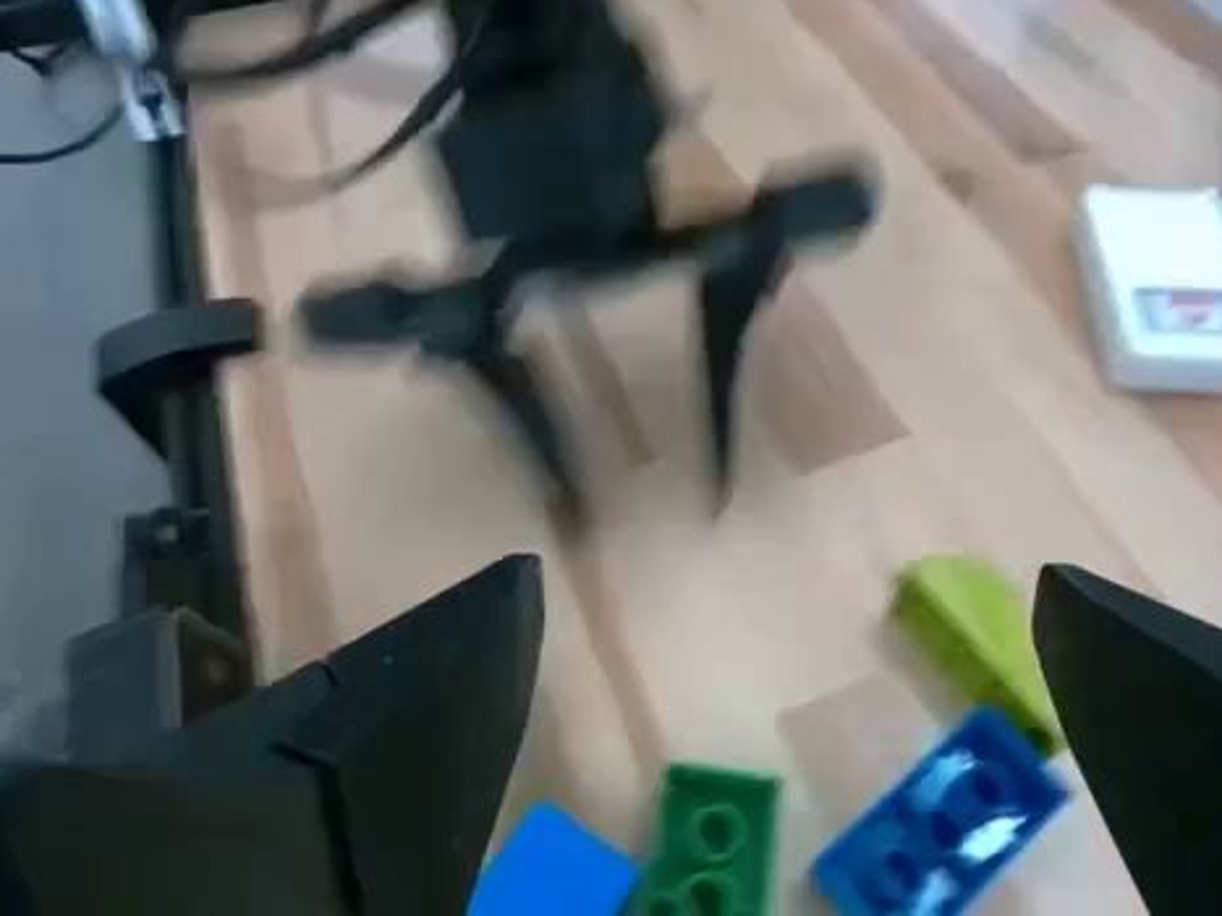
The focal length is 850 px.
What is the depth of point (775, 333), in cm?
34.2
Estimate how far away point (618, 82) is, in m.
0.202
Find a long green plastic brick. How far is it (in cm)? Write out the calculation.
Pixel: (715, 838)
Edges: (654, 838), (774, 850)
Span in the image = √((774 − 654)² + (850 − 838)²) = 121 px
Real span ≈ 3.1 cm
Distance from the camera = focal length × real span ÷ span in the image = 850 × 3.1 ÷ 121 = 21.8 cm
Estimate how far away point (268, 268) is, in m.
0.361
